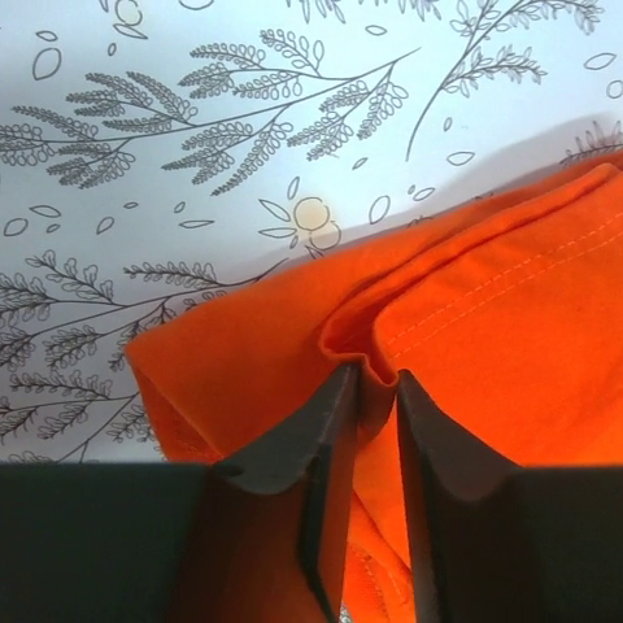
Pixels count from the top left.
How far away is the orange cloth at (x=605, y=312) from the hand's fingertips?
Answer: 8.5 cm
